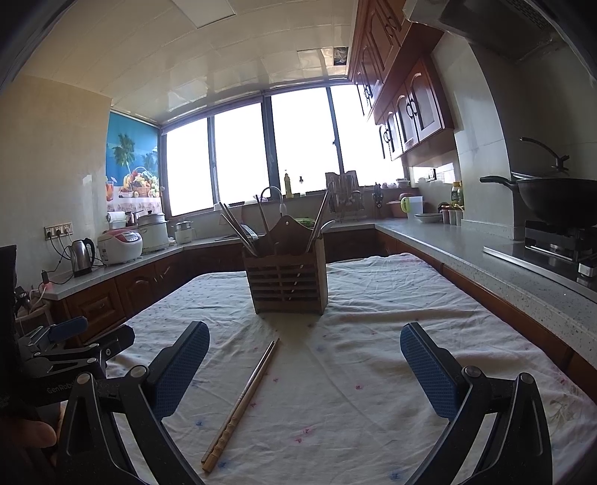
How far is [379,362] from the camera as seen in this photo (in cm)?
25.1

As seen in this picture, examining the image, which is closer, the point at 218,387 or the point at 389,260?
the point at 218,387

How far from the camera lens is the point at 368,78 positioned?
1.316 metres

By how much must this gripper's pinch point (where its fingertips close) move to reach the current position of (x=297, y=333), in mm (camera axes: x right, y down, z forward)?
(-10, 87, 226)

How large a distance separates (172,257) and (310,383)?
5.147 feet

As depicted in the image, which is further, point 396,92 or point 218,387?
point 396,92

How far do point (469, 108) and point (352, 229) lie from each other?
1015 mm

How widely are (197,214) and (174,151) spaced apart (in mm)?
921

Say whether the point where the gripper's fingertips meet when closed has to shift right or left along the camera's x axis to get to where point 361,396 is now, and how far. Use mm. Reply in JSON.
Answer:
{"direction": "right", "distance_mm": 59}

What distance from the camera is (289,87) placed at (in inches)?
75.32

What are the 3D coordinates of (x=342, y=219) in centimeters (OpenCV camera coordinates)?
(31.1, -29.5, 181.1)

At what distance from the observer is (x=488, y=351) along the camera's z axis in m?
0.200

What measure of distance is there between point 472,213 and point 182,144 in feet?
9.069

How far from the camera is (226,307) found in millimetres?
490

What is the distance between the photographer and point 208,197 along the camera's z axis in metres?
2.258

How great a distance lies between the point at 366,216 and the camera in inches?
70.42

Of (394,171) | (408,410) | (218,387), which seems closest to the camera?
(408,410)

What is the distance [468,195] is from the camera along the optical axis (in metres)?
0.759

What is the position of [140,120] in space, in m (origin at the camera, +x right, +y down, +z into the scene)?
(-1.776, -1.481, 1.701)

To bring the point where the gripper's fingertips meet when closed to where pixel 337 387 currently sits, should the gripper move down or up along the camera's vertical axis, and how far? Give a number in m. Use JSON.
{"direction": "down", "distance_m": 0.108}

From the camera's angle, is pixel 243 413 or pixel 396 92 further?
pixel 396 92

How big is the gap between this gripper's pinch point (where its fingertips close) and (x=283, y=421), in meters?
0.136

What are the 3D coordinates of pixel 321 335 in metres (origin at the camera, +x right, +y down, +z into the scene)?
(0.028, 0.122, 0.339)

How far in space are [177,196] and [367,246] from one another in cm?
212.6

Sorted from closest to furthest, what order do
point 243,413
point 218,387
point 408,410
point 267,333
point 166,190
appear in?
point 408,410 < point 243,413 < point 218,387 < point 267,333 < point 166,190

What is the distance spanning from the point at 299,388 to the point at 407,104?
1.446m

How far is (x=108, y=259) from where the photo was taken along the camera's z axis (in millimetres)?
1065
